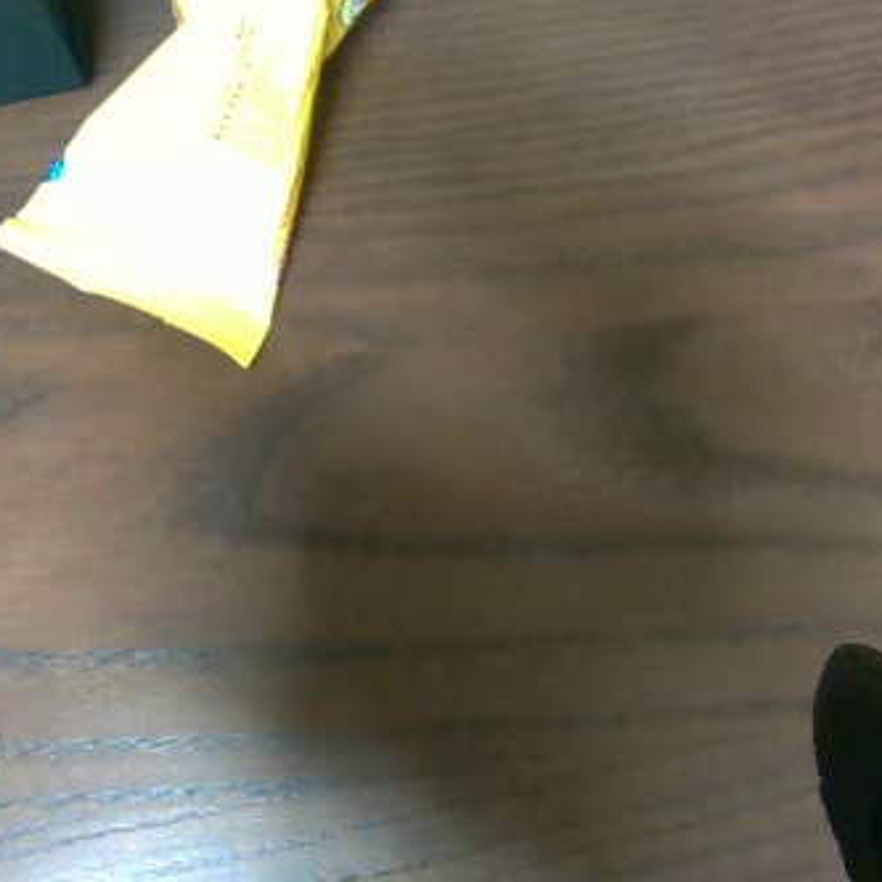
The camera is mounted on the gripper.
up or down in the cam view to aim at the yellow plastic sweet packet Up.
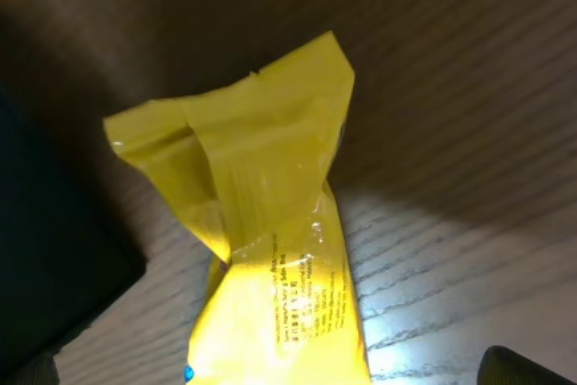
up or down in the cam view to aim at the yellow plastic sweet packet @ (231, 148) Up.
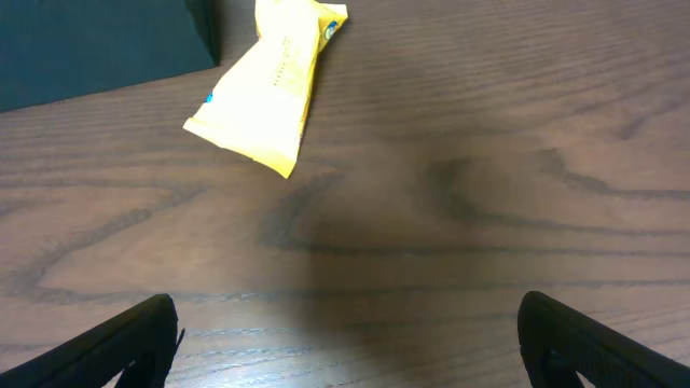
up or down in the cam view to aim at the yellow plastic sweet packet Up.
